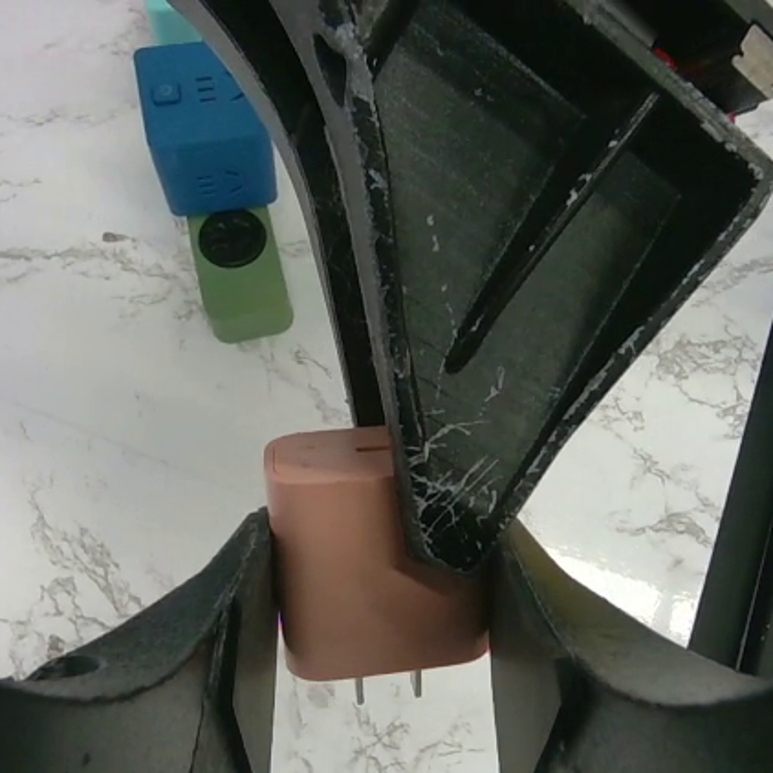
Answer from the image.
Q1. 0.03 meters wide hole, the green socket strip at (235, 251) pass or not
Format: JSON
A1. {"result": false}

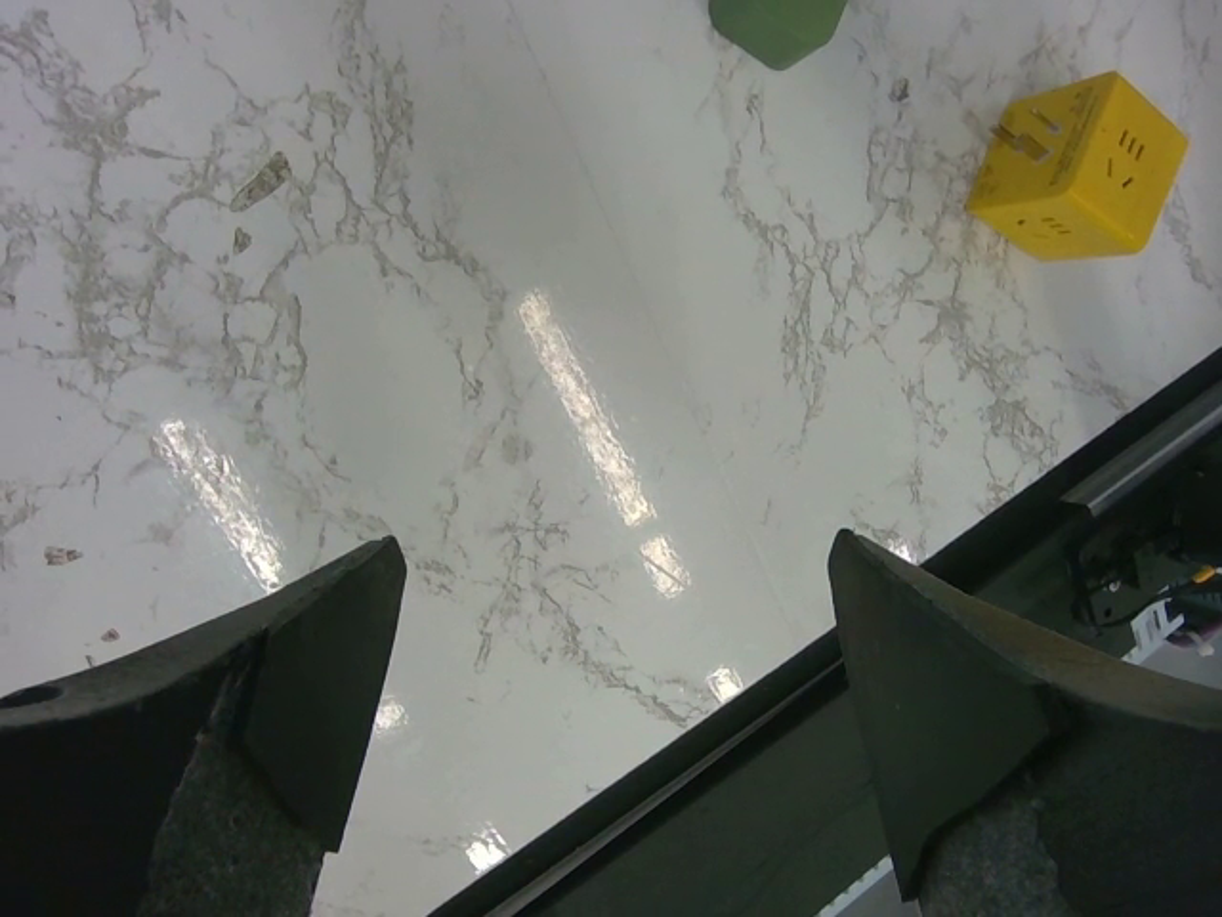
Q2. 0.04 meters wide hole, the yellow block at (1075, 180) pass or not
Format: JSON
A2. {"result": false}

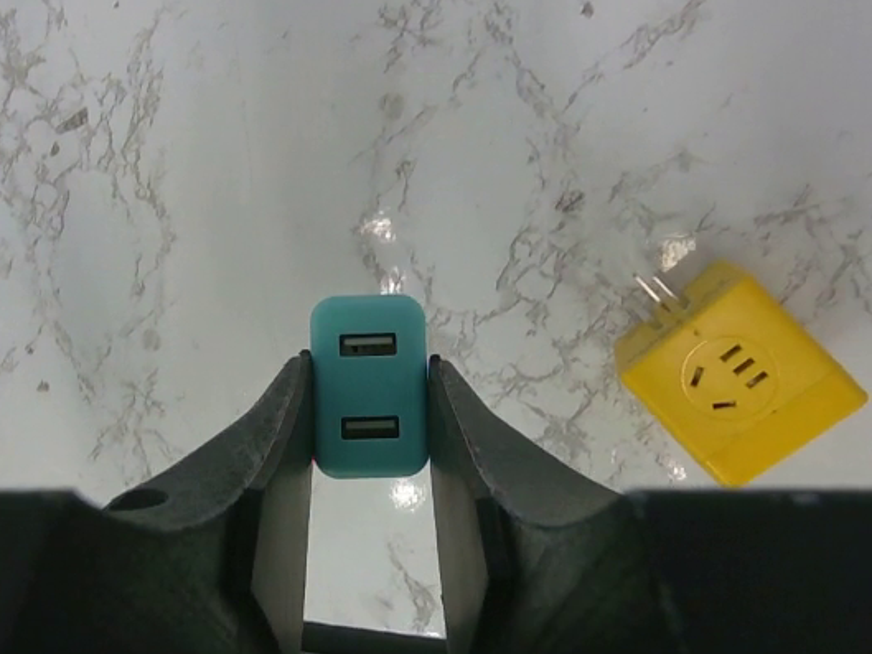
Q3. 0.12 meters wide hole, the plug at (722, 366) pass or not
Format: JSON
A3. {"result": true}

